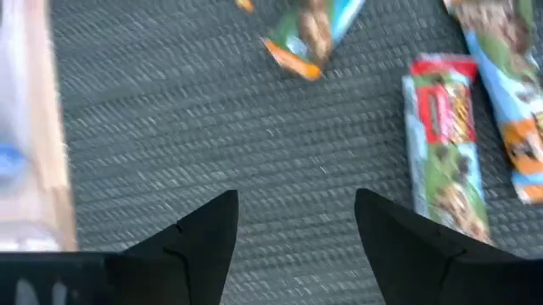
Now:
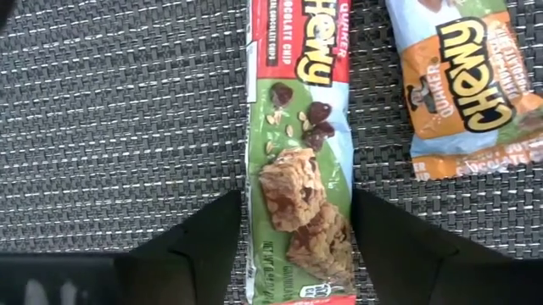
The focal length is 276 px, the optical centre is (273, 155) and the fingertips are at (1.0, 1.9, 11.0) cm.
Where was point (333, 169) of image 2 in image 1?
[474, 196]
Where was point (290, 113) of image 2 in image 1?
[447, 163]
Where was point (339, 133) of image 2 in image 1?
[474, 173]
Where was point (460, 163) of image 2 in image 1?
out of view
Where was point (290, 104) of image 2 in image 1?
[447, 157]
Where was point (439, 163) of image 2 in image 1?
[537, 190]
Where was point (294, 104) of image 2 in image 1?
[449, 157]
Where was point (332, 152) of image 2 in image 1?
[471, 185]
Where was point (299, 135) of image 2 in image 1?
[452, 177]
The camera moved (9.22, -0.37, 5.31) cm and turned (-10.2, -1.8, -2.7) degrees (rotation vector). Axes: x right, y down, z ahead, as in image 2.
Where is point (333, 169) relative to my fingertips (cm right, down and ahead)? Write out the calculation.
Same point in image 1: (474, 196)
Lens distortion: small
Without the rotation = (474, 196) rotated by (10.2, 1.8, 2.7) degrees = (484, 157)
Parallax in x = 484 - 333 = 151 px
Pixels from centre = 484 - 273 = 211 px
Depth = (focal length × move right - pixels from centre × move ahead) / parallax = (276 × 9.22 - 211 × 5.31) / 151 = (2544.72 - 1120.41) / 151 = 1424.31 / 151 = 9.4 cm
Right of the camera = (x - centre x) × depth / focal length = (333 - 273) × 9.4 / 276 = 2.0 cm
Down from the camera = (y - centre y) × depth / focal length = (169 - 155) × 9.4 / 276 = 0.5 cm
Offset = (right, down, depth) - fingertips = (2.0, 0.5, 9.4) - (1.0, 1.9, 11.0) = (1.0, -1.4, -1.6) cm
Between the fingers? no
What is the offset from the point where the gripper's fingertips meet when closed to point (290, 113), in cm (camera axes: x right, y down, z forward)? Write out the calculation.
Same point in image 1: (447, 163)
Lens distortion: small
Without the rotation = (447, 163) rotated by (10.2, 1.8, 2.7) degrees = (461, 122)
Parallax in x = 461 - 290 = 171 px
Pixels from centre = 461 - 273 = 188 px
Depth = (focal length × move right - pixels from centre × move ahead) / parallax = (276 × 9.22 - 188 × 5.31) / 171 = (2544.72 - 998.28) / 171 = 1546.44 / 171 = 9.0 cm
Right of the camera = (x - centre x) × depth / focal length = (290 - 273) × 9.0 / 276 = 0.6 cm
Down from the camera = (y - centre y) × depth / focal length = (113 - 155) × 9.0 / 276 = -1.4 cm
Offset = (right, down, depth) - fingertips = (0.6, -1.4, 9.0) - (1.0, 1.9, 11.0) = (-0.4, -3.3, -2.0) cm
Between the fingers? no
